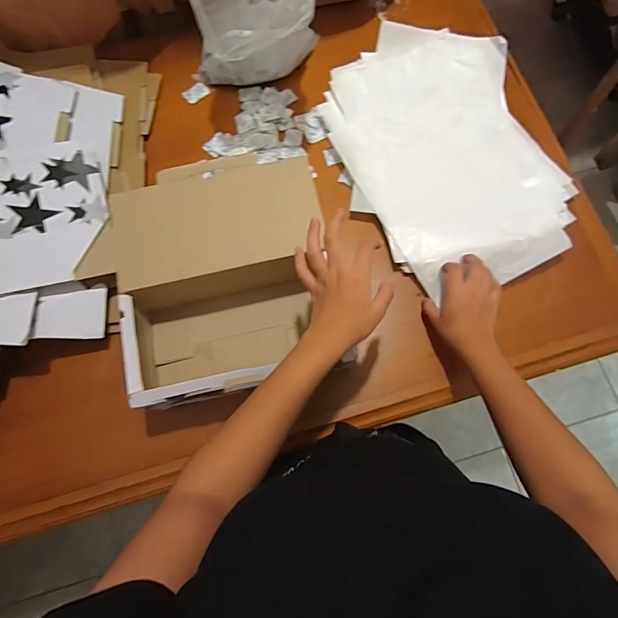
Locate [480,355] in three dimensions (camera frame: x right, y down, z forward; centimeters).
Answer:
(20.6, 5.6, 49.4)

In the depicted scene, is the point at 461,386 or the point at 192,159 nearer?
the point at 461,386

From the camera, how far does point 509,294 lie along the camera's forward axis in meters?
0.602

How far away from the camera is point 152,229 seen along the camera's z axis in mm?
574

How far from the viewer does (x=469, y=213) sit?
0.625 meters

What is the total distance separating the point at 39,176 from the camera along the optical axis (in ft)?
1.878

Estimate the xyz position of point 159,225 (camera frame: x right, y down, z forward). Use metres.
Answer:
(-0.210, -0.117, 0.577)

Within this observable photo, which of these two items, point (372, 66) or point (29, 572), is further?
point (29, 572)

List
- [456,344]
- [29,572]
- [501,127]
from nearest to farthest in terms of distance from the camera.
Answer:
[456,344]
[501,127]
[29,572]

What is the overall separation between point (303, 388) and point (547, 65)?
2.009 metres

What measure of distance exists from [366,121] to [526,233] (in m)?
0.306

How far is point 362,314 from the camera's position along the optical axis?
16.91 inches

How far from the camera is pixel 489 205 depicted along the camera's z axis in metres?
0.625

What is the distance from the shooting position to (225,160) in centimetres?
59.3

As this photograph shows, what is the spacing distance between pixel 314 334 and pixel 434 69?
0.541m

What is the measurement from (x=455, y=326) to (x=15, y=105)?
716 mm

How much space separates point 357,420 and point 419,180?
14.96 inches

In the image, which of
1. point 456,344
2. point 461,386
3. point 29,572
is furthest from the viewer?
point 29,572

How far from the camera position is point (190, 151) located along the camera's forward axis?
0.695 metres

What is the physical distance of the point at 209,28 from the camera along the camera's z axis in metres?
0.545

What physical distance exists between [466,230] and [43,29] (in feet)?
2.603

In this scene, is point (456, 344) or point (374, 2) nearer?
point (456, 344)

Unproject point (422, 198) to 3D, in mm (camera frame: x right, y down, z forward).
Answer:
(176, -171, 637)
